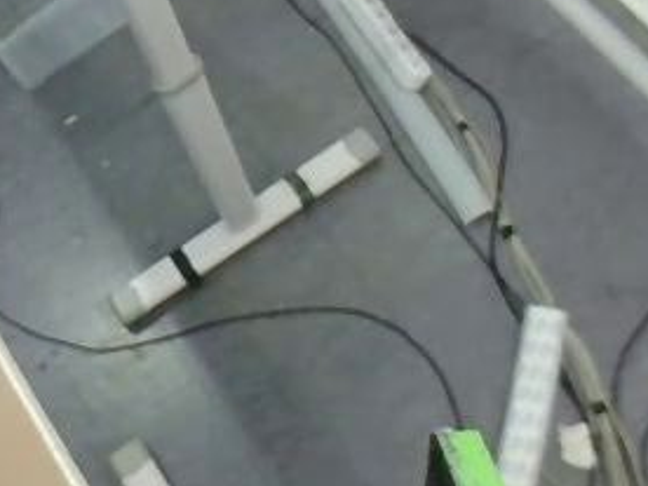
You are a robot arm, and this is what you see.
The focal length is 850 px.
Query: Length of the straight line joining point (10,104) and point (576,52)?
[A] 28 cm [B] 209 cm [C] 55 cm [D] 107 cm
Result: D
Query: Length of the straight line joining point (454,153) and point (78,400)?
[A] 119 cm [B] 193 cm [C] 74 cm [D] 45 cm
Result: C
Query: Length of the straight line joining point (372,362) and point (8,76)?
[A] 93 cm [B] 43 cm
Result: A
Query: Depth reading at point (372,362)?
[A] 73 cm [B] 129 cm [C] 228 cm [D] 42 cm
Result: B
